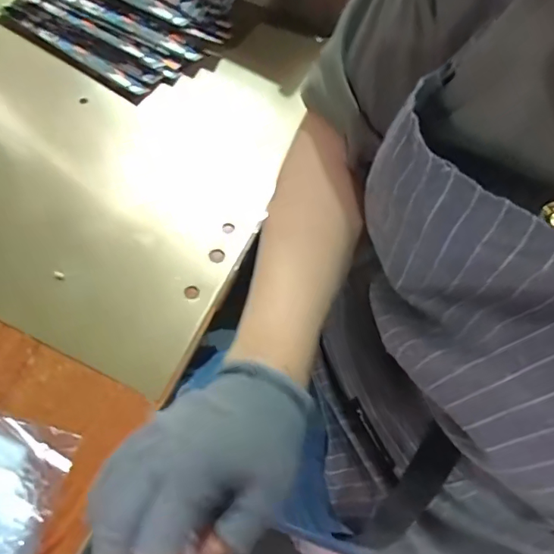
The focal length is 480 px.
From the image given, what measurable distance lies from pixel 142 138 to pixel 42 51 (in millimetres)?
158

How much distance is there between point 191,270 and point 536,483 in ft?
2.05

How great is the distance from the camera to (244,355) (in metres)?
0.29

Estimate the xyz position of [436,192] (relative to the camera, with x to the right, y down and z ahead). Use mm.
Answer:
(66, -36, 212)

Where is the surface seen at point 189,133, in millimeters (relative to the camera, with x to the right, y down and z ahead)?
(-121, -196, 648)

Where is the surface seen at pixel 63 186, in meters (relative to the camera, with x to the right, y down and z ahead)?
(-0.288, -0.121, 0.619)

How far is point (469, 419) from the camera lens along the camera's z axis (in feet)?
0.78

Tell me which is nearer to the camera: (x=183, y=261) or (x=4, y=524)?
(x=4, y=524)

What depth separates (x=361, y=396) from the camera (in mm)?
409

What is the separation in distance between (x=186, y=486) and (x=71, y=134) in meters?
0.49

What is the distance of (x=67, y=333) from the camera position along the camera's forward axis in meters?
0.71

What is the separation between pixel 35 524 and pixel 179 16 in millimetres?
567

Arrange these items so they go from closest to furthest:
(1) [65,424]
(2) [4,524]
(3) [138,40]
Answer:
1. (2) [4,524]
2. (1) [65,424]
3. (3) [138,40]

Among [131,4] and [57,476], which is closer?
[57,476]

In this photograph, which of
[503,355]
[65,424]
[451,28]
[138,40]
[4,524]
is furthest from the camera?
[138,40]

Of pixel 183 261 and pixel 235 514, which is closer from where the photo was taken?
pixel 235 514

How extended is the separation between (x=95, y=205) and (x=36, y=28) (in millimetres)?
231

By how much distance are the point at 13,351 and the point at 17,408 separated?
5.2cm

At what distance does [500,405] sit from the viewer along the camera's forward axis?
0.720 feet

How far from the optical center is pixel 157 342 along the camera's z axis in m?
0.78

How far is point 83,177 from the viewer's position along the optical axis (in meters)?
0.62

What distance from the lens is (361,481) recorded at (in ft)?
1.31

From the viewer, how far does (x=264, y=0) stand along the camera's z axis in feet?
2.19
